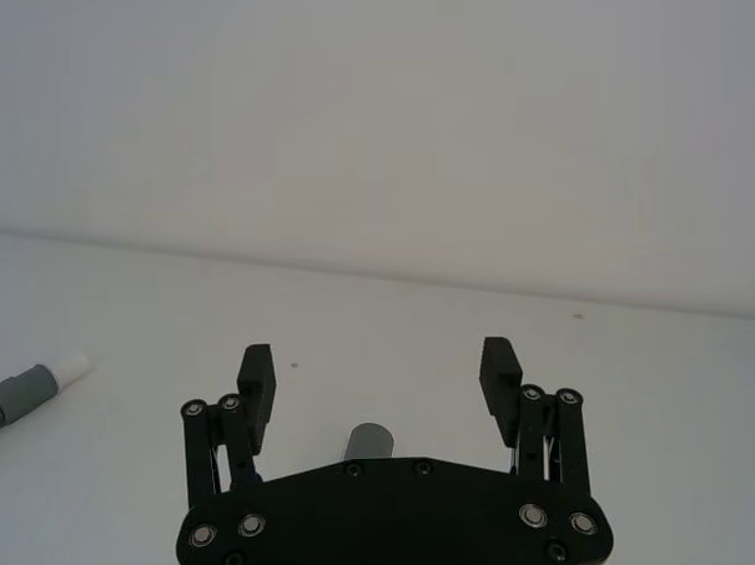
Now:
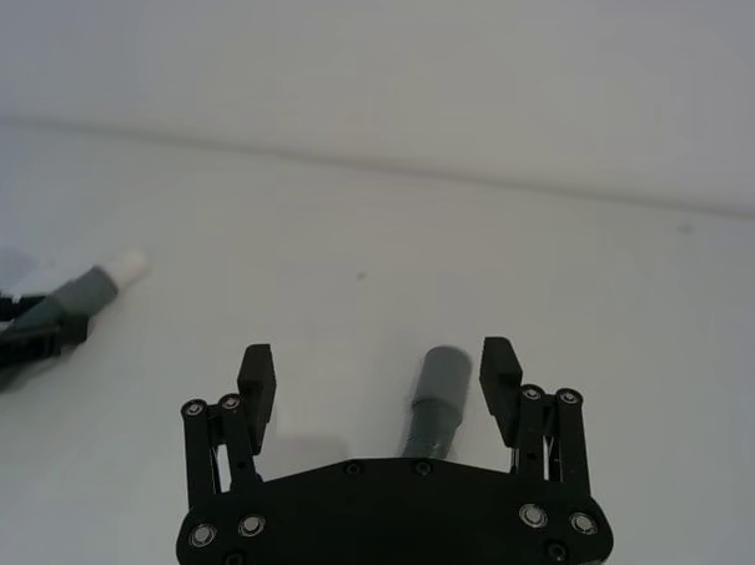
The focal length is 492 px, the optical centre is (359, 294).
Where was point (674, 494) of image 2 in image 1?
hidden
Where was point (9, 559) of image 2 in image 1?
out of view
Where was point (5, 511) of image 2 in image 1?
out of view
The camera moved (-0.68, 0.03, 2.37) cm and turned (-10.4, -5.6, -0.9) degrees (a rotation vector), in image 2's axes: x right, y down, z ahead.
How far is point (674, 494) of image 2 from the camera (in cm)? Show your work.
Match in image 1: hidden, so can't triangulate
Depth by eye ≈ 24.9 cm
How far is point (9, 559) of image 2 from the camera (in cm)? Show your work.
Match in image 1: out of view, so can't triangulate
Depth by eye ≈ 23.3 cm
